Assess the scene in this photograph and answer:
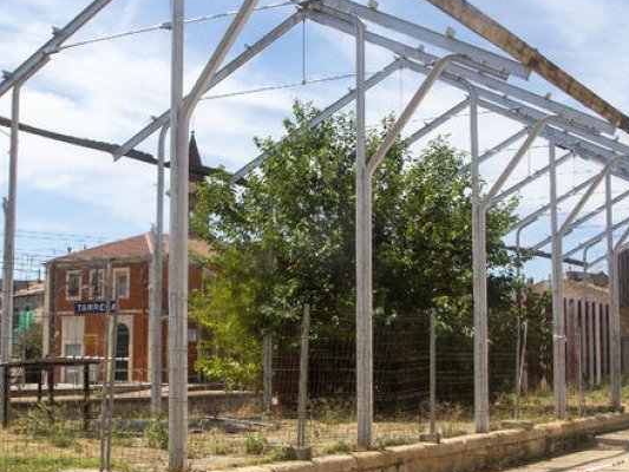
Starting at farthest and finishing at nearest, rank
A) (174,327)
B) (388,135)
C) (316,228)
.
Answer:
(316,228) > (388,135) > (174,327)

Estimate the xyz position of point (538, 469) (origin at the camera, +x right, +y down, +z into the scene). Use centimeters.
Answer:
(326, 339, 1593)

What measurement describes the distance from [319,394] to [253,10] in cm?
878

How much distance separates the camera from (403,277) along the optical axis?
20.7 meters

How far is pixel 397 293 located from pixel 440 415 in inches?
126

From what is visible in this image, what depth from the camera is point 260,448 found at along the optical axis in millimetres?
12119

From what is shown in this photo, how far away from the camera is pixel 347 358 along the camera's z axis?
18.5 metres

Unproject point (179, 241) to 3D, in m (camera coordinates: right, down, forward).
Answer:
(-1.32, 0.05, 10.63)

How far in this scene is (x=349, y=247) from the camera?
20.2 m

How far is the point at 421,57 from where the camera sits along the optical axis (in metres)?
15.2

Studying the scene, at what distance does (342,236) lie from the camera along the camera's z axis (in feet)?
66.4

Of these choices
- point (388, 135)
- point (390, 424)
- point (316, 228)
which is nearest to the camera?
point (388, 135)

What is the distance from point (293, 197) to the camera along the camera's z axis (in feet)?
68.0

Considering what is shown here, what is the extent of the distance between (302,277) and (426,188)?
10.5 ft

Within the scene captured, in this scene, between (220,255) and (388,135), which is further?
(220,255)

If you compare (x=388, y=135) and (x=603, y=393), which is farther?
(x=603, y=393)

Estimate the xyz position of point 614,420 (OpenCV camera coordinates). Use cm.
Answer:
(569, 350, 2075)

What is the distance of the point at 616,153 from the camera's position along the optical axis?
20852 millimetres

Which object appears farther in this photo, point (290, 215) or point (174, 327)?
point (290, 215)

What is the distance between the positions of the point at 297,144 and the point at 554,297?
570cm

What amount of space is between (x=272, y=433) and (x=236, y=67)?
16.8 ft

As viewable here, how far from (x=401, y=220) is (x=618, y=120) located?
15.8 ft

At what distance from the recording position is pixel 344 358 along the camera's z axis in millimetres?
18452
